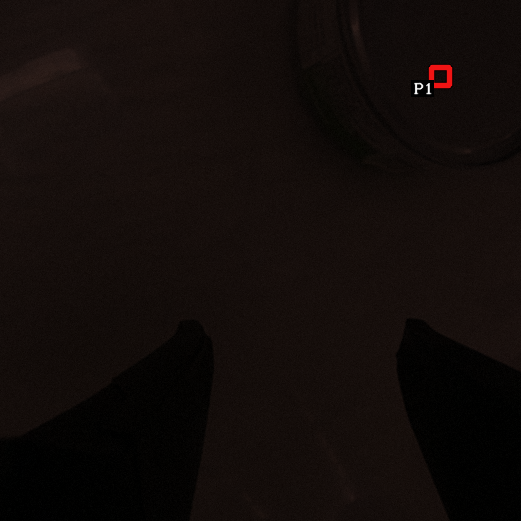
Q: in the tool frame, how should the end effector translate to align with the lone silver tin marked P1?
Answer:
0.043 m to the right, 0.061 m up.
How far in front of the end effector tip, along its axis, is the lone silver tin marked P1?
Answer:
About 0.051 m.
